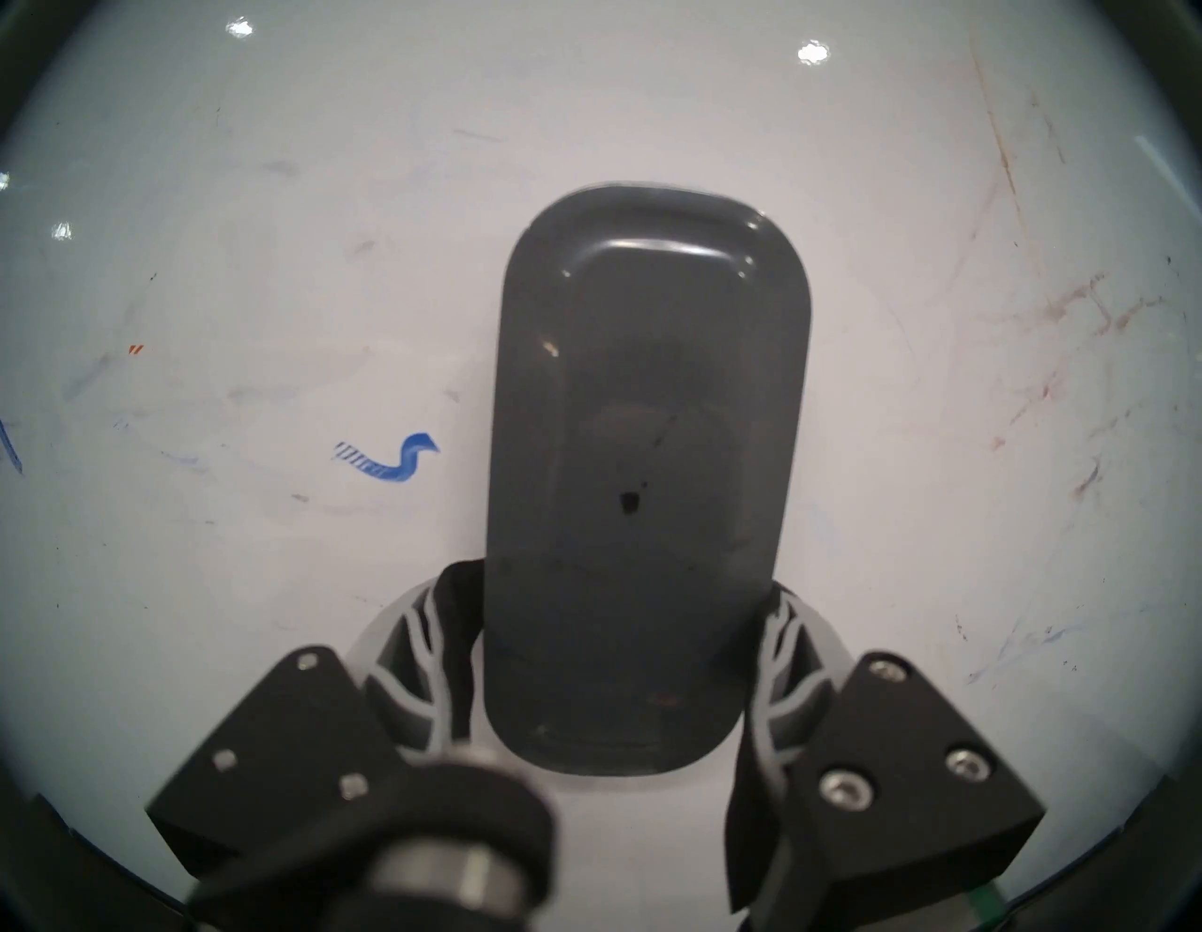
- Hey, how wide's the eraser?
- 2.5 inches
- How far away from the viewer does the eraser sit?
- 3.6 inches
